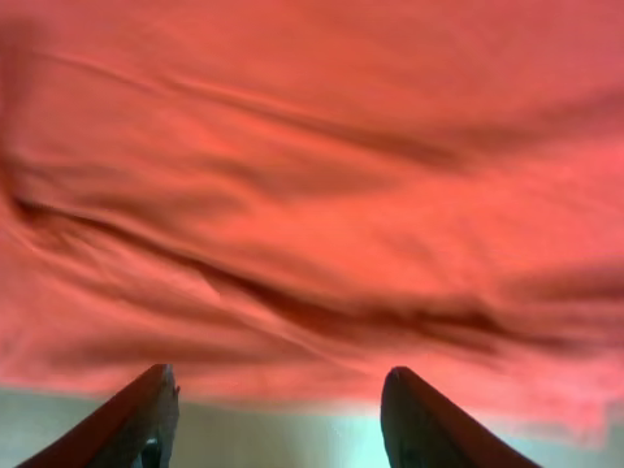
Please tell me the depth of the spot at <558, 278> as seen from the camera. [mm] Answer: 286 millimetres
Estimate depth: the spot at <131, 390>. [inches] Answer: 3.0 inches
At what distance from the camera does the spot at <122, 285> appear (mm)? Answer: 254 millimetres
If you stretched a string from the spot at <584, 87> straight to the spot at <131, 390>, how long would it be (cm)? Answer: 27.0 centimetres
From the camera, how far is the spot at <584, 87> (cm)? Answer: 24.2 centimetres
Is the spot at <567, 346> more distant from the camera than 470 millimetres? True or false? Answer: false
